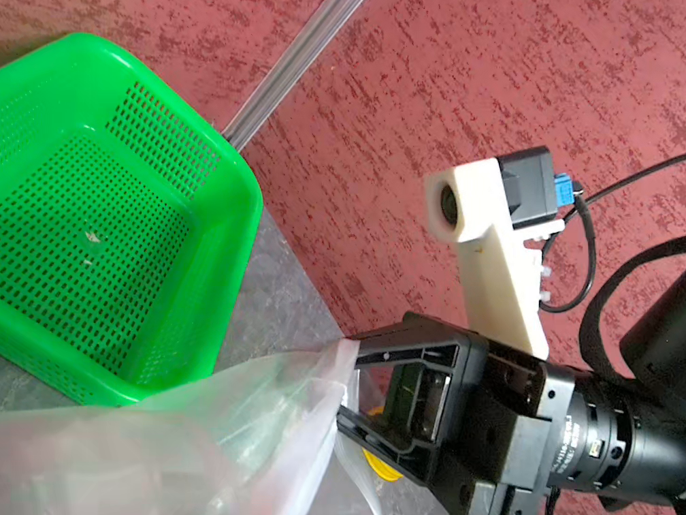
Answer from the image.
> Determine whether the spot at (627, 127) or the spot at (169, 256) is closer to the camera.
the spot at (169, 256)
> Determine whether the spot at (635, 90) or the spot at (327, 163) is closer to the camera.
the spot at (635, 90)
> Determine whether the spot at (280, 341) or the spot at (450, 392) is closer to the camera.
the spot at (450, 392)
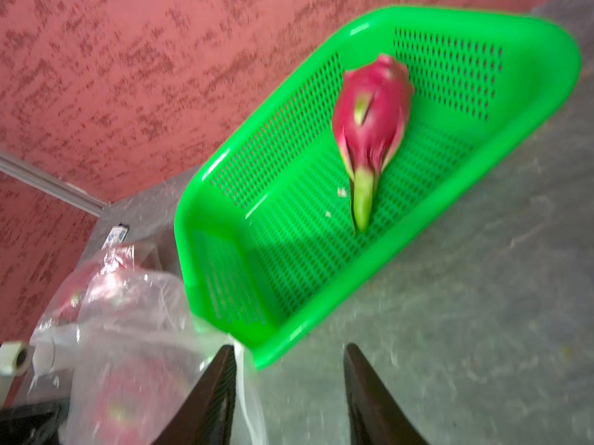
> Determine whether the spot at (541, 398) or the spot at (131, 235) is closer to the camera.
the spot at (541, 398)
> Determine whether the spot at (485, 245) or the spot at (252, 357) is closer to the camera.
the spot at (252, 357)
> Determine whether the spot at (110, 234) or the spot at (176, 34) is closer to the camera.
the spot at (176, 34)
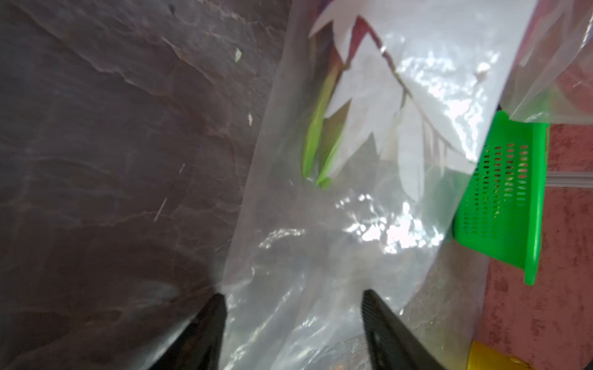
> Determine whether the spot at (149, 260) or the spot at (260, 23) is closer to the camera.
the spot at (149, 260)
> Determine whether the spot at (495, 293) or the spot at (258, 90) is closer to the camera.
the spot at (258, 90)
